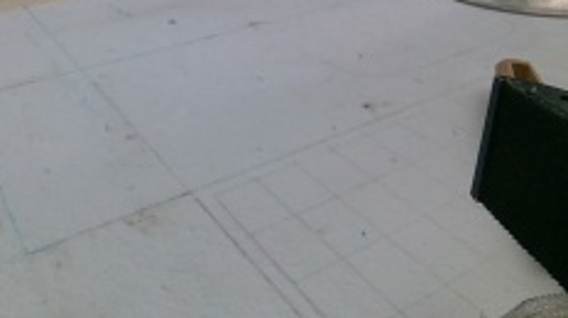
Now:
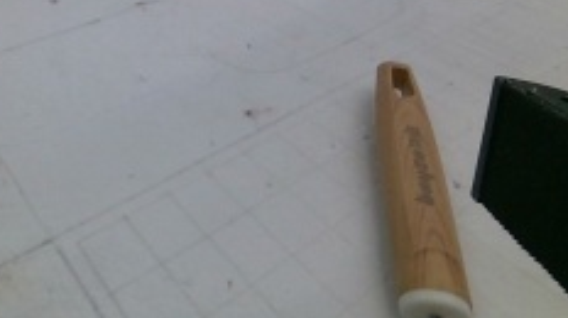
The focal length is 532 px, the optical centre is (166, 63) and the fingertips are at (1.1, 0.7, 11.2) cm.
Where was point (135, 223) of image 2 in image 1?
[267, 184]
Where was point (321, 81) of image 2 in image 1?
[437, 83]
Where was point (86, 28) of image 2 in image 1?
[204, 41]
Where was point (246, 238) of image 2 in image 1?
[376, 200]
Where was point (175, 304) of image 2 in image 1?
[311, 246]
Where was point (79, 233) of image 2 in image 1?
[215, 189]
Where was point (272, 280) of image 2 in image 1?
[406, 233]
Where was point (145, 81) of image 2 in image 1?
[263, 80]
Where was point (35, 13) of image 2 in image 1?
[156, 30]
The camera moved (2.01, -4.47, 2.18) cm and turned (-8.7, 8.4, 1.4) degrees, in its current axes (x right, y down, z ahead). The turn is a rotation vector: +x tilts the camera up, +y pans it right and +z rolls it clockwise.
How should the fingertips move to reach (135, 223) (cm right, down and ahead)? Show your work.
Same point in image 1: (267, 184)
Lens distortion: small
Without the rotation = (267, 184) rotated by (8.7, -8.4, -1.4) degrees = (188, 98)
Parallax in y = 98 - 223 = -125 px
Pixels from centre = 98 - 63 = 35 px
Depth = (focal length * move down - pixels from centre * move ahead) / parallax = (532 * (-4.47) - 35 * 2.18) / (-125) = (-2378.04 - 76.3) / (-125) = -2454.34 / (-125) = 19.6 cm
Right of the camera = (x - centre x) * depth / focal length = (135 - 166) * 19.6 / 532 = -1.1 cm
Down from the camera = (y - centre y) * depth / focal length = (223 - 63) * 19.6 / 532 = 5.9 cm
From the fingertips = (right, down, depth) - fingertips = (-1.1, 5.9, 19.6) - (1.1, 0.7, 11.2) = (-2.2, 5.2, 8.4) cm
Would the fingertips close on that exact spot? no
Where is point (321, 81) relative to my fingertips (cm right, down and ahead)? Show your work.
Same point in image 1: (437, 83)
Lens distortion: small
Without the rotation = (437, 83) rotated by (8.7, -8.4, -1.4) degrees = (346, -2)
Parallax in y = -2 - 81 = -83 px
Pixels from centre = -2 - 63 = -65 px
Depth = (focal length * move down - pixels from centre * move ahead) / parallax = (532 * (-4.47) - (-65) * 2.18) / (-83) = (-2378.04 - (-141.7)) / (-83) = -2236.34 / (-83) = 26.9 cm
Right of the camera = (x - centre x) * depth / focal length = (321 - 166) * 26.9 / 532 = 7.8 cm
Down from the camera = (y - centre y) * depth / focal length = (81 - 63) * 26.9 / 532 = 0.9 cm
From the fingertips = (right, down, depth) - fingertips = (7.8, 0.9, 26.9) - (1.1, 0.7, 11.2) = (6.7, 0.2, 15.7) cm
Would the fingertips close on that exact spot? no
